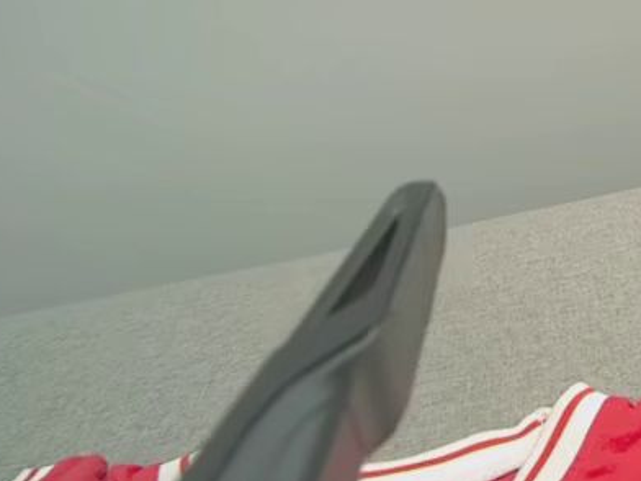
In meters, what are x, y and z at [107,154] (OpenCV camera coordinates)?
(-0.171, -0.075, 0.748)

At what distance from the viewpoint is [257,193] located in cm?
73.4

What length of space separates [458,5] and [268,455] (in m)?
0.573

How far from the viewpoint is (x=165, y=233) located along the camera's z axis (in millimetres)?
777

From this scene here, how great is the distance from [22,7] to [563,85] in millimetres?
424

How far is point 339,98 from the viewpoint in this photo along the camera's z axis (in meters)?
0.670

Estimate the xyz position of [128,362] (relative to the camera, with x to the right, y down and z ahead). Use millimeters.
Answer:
(-88, 58, 449)

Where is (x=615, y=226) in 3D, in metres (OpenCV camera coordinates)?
(0.158, -0.005, 0.421)

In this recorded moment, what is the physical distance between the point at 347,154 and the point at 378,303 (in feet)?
2.006

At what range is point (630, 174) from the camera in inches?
25.21

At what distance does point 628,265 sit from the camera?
0.379 metres

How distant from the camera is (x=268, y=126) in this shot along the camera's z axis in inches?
27.49

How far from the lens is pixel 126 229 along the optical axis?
2.574 ft

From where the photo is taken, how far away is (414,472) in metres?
0.307

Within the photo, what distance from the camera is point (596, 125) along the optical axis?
62.5cm
